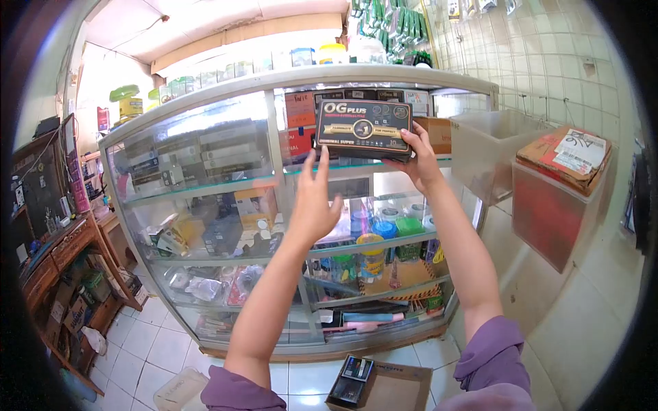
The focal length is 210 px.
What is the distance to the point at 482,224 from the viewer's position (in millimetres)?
548

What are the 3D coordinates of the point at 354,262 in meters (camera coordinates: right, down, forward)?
(0.079, 0.212, 0.726)

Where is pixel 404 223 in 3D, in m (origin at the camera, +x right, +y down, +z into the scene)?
(0.283, 0.078, 0.786)

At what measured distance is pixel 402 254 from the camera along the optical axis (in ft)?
2.496

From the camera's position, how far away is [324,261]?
79.4 centimetres

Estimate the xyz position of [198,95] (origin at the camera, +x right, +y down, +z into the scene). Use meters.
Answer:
(-0.289, -0.234, 0.343)

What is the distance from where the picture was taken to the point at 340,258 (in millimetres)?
728

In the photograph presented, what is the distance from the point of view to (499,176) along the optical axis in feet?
0.939

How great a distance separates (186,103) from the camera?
1.152 feet

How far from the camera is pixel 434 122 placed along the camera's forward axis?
492 millimetres

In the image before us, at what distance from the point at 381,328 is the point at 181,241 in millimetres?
819

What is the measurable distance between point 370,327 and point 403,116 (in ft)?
2.527

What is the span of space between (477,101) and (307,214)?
69.4cm

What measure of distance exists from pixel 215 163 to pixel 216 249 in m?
0.251

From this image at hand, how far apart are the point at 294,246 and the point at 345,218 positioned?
0.541 m

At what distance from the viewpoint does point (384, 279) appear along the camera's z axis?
0.908 meters

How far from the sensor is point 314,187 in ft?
1.041
